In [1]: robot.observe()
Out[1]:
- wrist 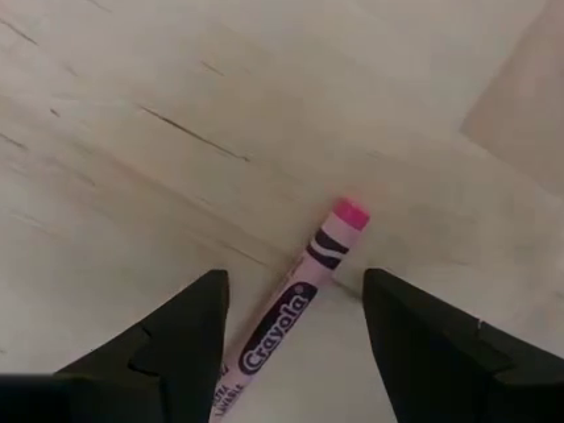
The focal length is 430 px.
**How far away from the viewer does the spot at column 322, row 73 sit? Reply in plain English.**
From where the picture was taken, the spot at column 322, row 73 is about 9 centimetres away.

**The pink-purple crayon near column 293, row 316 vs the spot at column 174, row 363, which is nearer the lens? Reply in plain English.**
Of the pink-purple crayon near column 293, row 316 and the spot at column 174, row 363, the one in front from the camera's view is the spot at column 174, row 363.

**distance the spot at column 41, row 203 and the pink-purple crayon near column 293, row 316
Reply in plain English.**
The segment joining the spot at column 41, row 203 and the pink-purple crayon near column 293, row 316 has a length of 6 centimetres.

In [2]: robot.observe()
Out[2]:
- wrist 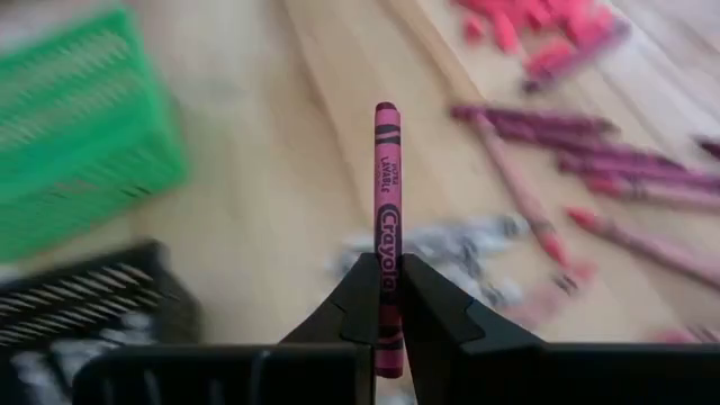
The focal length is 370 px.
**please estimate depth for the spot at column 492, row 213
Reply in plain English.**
From the lens, the spot at column 492, row 213 is about 19 centimetres away.

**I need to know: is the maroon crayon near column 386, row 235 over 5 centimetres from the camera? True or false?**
True.

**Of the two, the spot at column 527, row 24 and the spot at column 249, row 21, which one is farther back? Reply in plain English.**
In this photo, of the spot at column 527, row 24 and the spot at column 249, row 21, the more distant one is the spot at column 249, row 21.

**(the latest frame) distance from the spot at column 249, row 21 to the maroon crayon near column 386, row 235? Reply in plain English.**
As the crow flies, the spot at column 249, row 21 to the maroon crayon near column 386, row 235 is 26 centimetres.

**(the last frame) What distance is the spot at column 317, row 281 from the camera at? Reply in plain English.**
From the lens, the spot at column 317, row 281 is about 19 centimetres away.

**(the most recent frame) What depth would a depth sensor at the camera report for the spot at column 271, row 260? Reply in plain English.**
The spot at column 271, row 260 is at a depth of 19 centimetres.

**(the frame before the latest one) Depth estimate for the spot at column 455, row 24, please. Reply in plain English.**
The photo places the spot at column 455, row 24 at a depth of 9 centimetres.

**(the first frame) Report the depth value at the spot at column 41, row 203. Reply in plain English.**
Measured from the camera, the spot at column 41, row 203 is 9 centimetres away.

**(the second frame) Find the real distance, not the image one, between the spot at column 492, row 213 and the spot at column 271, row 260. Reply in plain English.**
The spot at column 492, row 213 and the spot at column 271, row 260 sit about 12 centimetres from each other.

